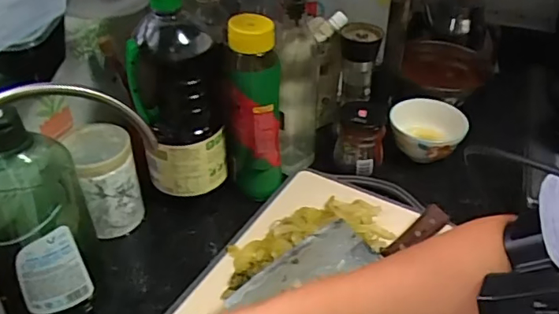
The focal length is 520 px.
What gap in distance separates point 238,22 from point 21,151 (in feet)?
0.878

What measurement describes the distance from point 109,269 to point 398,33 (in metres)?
0.602

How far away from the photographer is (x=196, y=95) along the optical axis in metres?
0.614

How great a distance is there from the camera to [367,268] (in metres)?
0.389

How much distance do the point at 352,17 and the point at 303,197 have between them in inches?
15.96

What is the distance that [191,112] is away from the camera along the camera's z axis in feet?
2.074

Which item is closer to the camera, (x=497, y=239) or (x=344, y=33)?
(x=497, y=239)

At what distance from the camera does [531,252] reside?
1.150 feet

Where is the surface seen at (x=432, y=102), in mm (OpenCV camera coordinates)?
(236, -84, 798)

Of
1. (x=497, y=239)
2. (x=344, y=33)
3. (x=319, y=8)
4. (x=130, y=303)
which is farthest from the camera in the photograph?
(x=319, y=8)

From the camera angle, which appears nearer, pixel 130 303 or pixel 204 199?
pixel 130 303

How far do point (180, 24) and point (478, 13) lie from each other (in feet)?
1.954

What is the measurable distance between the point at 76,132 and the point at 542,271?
52.3 cm

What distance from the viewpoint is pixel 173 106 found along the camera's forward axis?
62.5cm

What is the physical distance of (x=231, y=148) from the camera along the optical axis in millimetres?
699

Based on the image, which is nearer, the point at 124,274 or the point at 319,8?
the point at 124,274

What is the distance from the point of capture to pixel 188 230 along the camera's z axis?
685 mm

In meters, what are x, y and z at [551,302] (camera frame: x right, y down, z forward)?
(0.160, 0.086, 0.306)

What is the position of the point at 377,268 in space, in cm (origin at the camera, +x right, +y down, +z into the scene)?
(7.2, 8.3, 38.7)

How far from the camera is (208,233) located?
0.683 meters

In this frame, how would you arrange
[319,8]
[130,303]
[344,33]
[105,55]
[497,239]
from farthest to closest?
1. [319,8]
2. [344,33]
3. [105,55]
4. [130,303]
5. [497,239]

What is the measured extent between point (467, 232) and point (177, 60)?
0.365 metres

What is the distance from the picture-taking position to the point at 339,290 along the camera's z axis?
38.2cm
